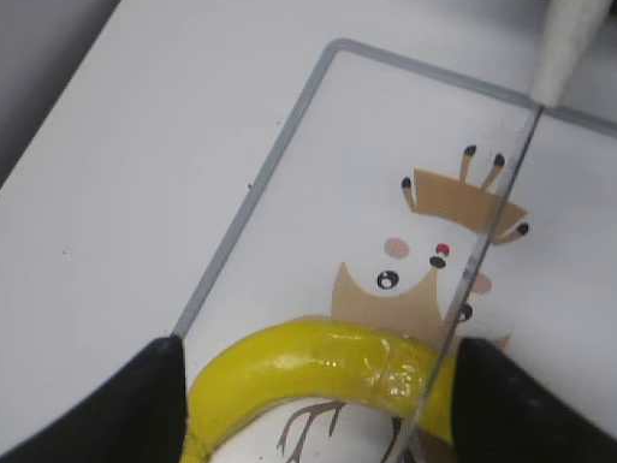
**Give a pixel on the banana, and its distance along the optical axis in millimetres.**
(303, 362), 258 mm

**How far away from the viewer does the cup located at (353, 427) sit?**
I don't see the cup anywhere in the frame.

